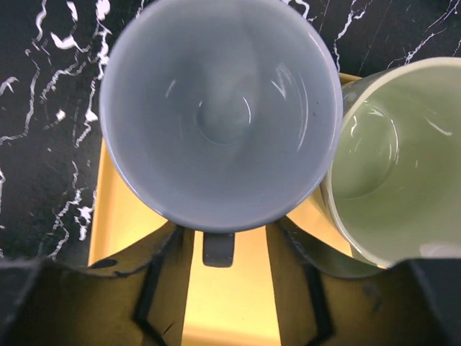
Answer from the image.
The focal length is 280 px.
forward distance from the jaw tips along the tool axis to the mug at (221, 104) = 2.6 cm
